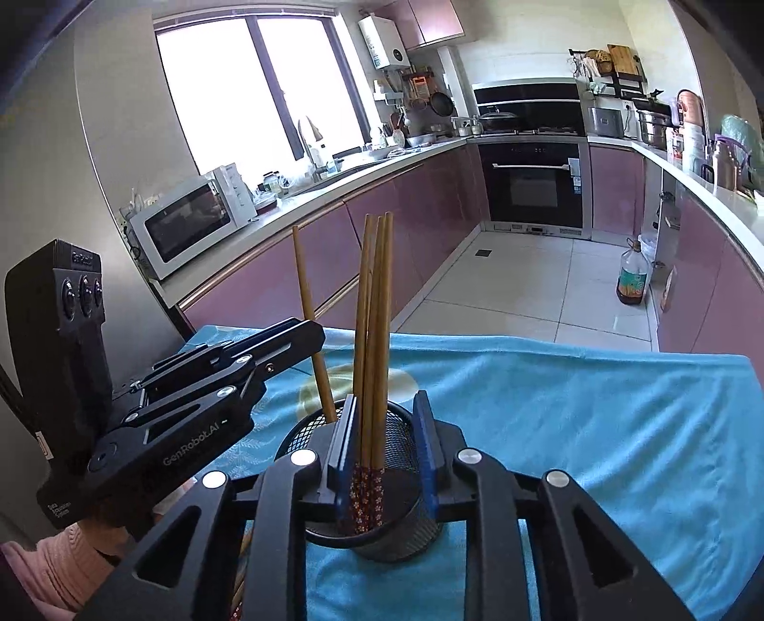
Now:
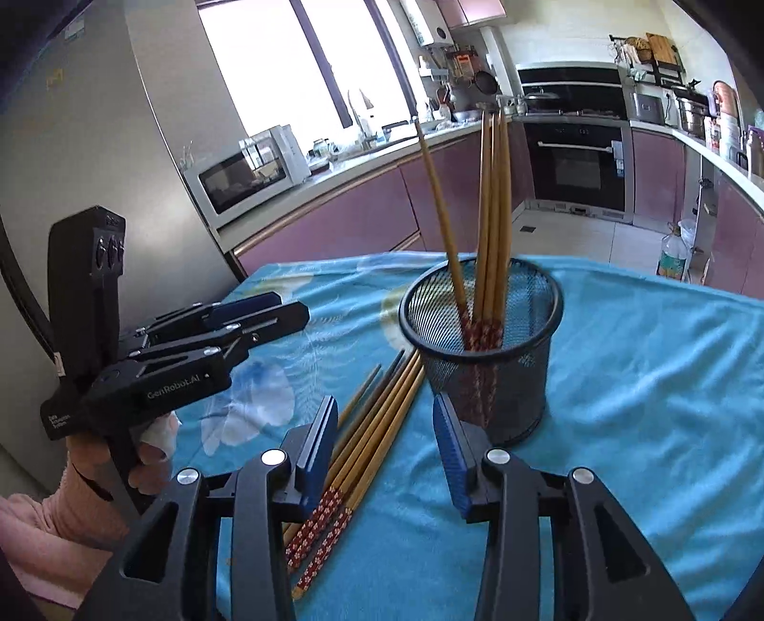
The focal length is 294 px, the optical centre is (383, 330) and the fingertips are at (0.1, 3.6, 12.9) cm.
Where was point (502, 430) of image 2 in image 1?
[385, 555]
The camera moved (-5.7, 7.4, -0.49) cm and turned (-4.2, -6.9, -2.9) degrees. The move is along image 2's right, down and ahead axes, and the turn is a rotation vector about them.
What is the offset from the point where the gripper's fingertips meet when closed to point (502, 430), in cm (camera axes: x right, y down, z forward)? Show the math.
In image 1: (385, 555)
Lens distortion: too large to triangulate
Depth: about 16.9 cm
Right of the camera: about 7.6 cm
Down from the camera: about 6.4 cm
From the fingertips = (right, down, depth) - fingertips = (7.6, 6.4, 16.9) - (0.1, 3.6, 12.9) = (7.5, 2.8, 4.0) cm
Between the fingers? no
